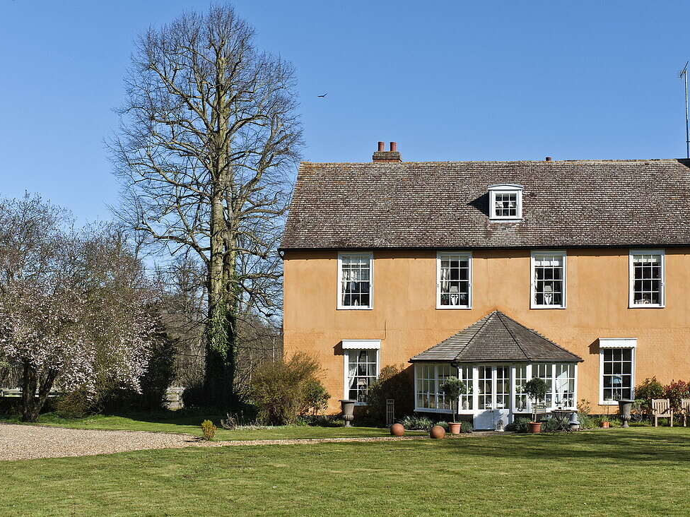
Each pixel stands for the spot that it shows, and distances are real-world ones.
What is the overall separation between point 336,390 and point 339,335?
6.22 feet

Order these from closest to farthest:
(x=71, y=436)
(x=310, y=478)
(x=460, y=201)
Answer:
(x=310, y=478)
(x=71, y=436)
(x=460, y=201)

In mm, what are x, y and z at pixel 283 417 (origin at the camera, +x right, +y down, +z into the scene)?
(-2039, 5236, 26485)

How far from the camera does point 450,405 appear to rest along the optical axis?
977 inches

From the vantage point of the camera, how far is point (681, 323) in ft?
88.9

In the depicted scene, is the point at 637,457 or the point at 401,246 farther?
the point at 401,246

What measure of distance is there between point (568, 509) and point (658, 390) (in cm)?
1639

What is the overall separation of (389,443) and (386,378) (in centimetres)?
592

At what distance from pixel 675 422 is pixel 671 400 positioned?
0.73 m

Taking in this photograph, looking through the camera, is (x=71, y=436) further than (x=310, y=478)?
Yes

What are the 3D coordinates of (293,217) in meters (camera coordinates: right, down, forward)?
(-1.85, -1.47, 29.04)

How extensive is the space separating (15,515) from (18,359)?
65.2 feet

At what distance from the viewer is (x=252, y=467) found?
16.5 meters

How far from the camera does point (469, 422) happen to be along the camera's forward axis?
24397 millimetres

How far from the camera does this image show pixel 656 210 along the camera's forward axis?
2814cm

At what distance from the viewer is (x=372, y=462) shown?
16991 mm

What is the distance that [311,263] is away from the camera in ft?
92.4

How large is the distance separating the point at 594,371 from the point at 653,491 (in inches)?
569

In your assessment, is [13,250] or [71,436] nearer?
[71,436]

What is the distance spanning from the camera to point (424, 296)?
27.8 meters

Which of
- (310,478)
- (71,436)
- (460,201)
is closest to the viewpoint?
(310,478)

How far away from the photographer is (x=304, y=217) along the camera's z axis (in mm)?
29005

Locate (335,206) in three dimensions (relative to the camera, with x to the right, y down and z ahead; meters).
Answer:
(-0.35, -1.90, 29.31)
